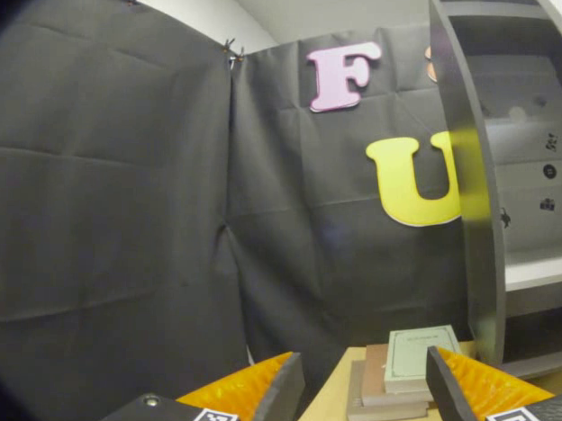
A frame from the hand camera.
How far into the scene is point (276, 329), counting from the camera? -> About 97.8 centimeters
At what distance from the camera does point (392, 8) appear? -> About 172.9 centimeters
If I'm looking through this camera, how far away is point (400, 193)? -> About 79.8 centimeters
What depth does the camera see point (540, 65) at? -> About 48.2 centimeters
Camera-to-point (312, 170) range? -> About 94.4 centimeters
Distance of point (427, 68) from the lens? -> About 81.9 centimeters
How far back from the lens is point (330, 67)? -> About 97.0 centimeters
